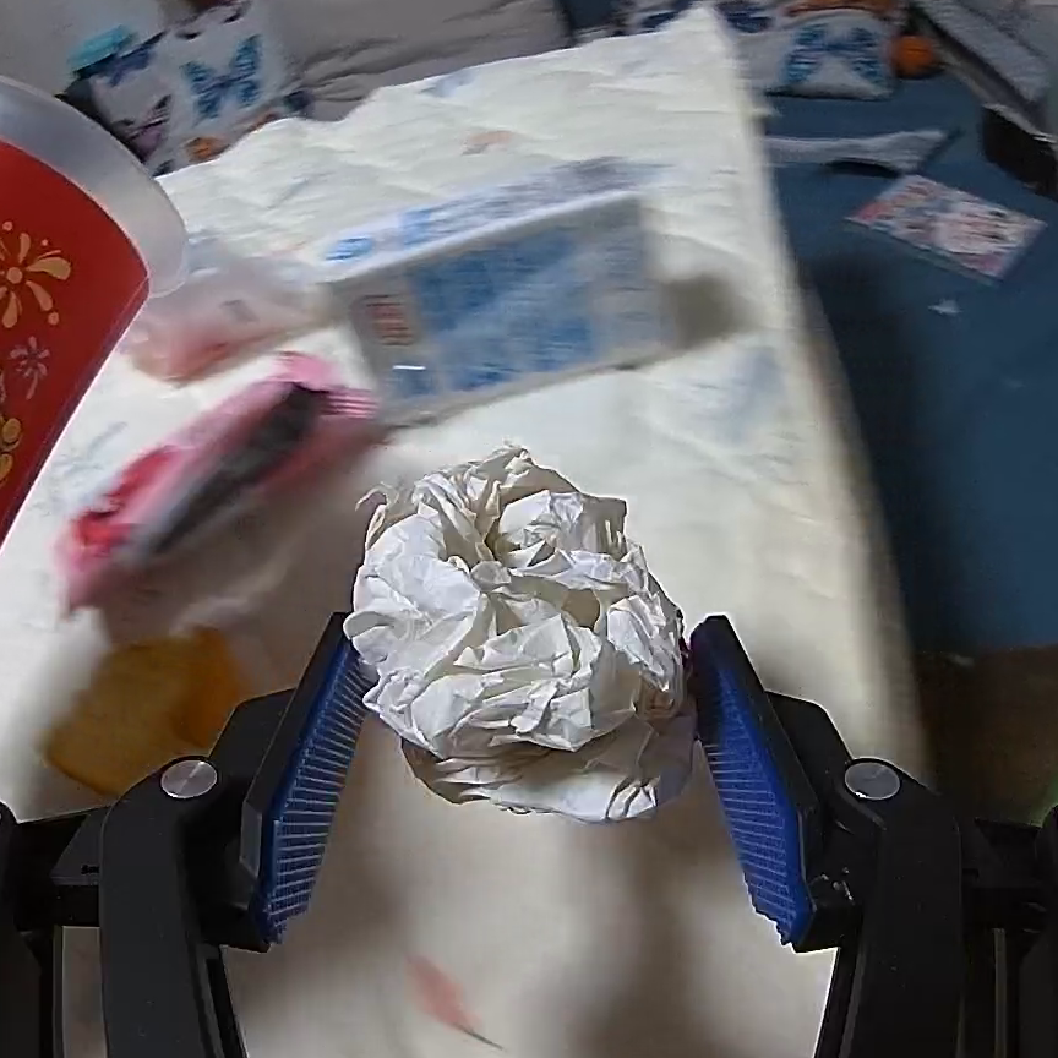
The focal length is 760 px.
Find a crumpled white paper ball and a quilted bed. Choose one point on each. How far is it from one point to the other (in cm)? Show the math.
Crumpled white paper ball: pixel (523, 620), depth ≈ 9.0 cm
Quilted bed: pixel (584, 999), depth ≈ 12.6 cm
Offset across the image ≈ 9.6 cm
Depth offset = 12.6 - 9.0 = 3.6 cm
Total distance = √(offset across the image² + depth offset²) = √(9.6² + 3.6²) = 10.3 cm
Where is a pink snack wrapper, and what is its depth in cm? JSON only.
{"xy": [217, 473], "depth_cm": 22.5}
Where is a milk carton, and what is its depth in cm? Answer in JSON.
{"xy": [511, 301], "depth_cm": 24.0}
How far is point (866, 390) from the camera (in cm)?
64.4
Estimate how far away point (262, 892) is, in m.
0.064
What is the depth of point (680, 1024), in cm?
11.7
